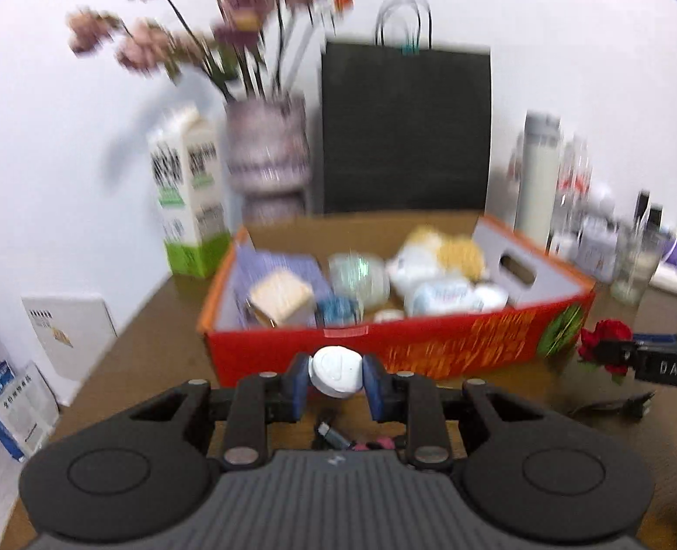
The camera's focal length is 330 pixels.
Q: Pick the nearer of the spot at pixel (130, 249) and the spot at pixel (324, 45).
A: spot at pixel (324, 45)
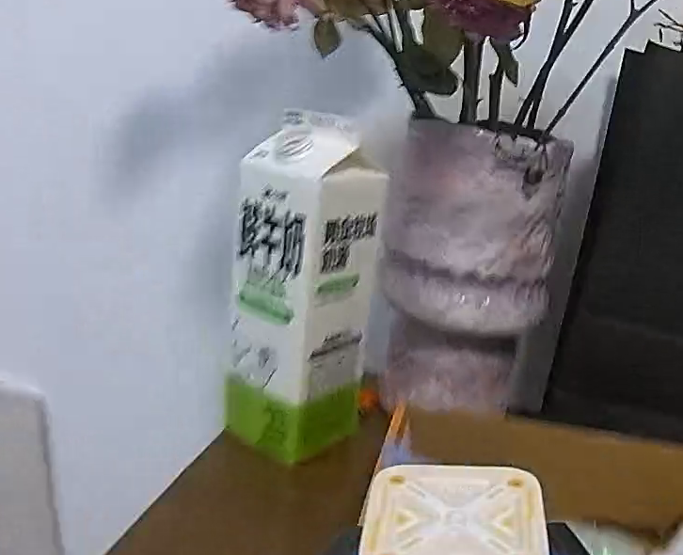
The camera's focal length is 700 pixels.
Q: Pick the nearer of the spot at pixel (249, 141) and the spot at pixel (39, 288).
A: spot at pixel (249, 141)
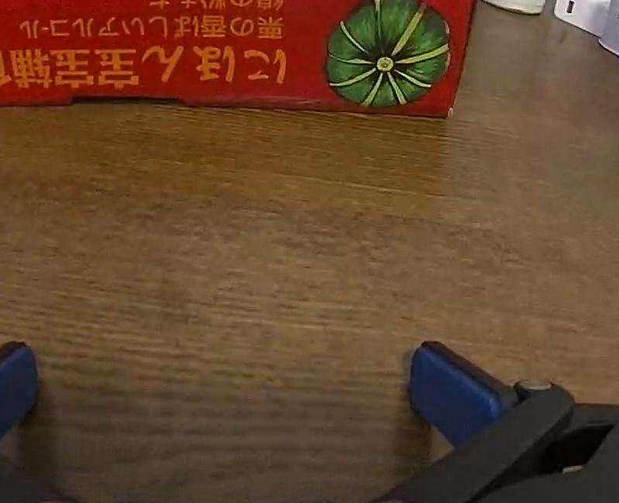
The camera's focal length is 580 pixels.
Q: Pick the nearer of the spot at pixel (538, 391) and the spot at pixel (388, 149).
A: spot at pixel (538, 391)
